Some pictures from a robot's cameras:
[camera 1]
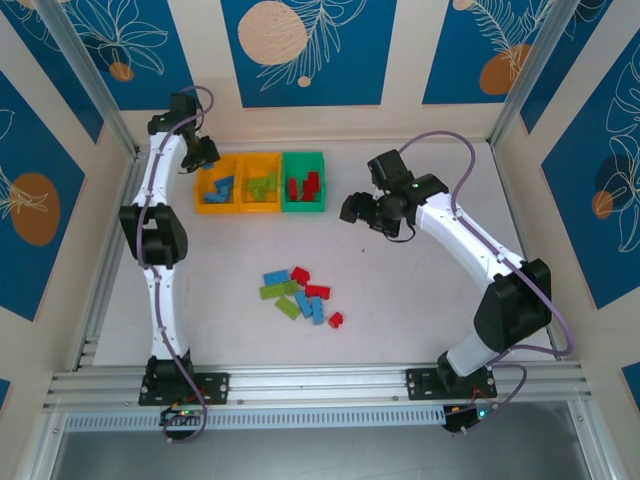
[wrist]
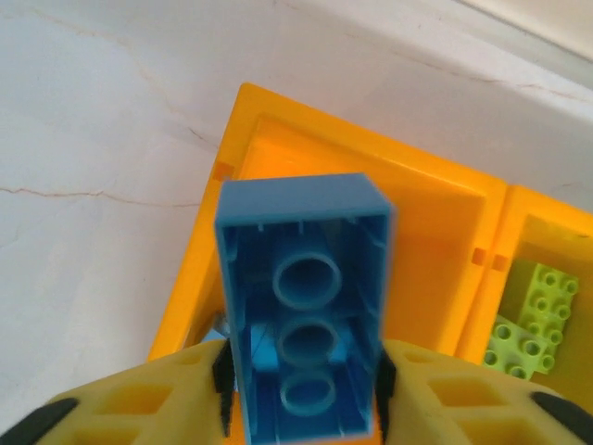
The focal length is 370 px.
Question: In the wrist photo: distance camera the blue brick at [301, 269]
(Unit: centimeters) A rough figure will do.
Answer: 9 cm

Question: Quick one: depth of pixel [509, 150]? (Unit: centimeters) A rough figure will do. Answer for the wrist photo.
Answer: 24 cm

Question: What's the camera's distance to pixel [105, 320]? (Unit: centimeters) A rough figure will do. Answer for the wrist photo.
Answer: 20 cm

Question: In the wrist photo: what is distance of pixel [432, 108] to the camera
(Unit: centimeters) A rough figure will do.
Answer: 23 cm

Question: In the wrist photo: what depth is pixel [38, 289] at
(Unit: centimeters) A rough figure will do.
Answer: 20 cm

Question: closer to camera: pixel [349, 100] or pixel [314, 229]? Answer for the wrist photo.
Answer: Pixel [314, 229]

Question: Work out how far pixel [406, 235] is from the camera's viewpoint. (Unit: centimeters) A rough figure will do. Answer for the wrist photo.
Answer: 21 cm

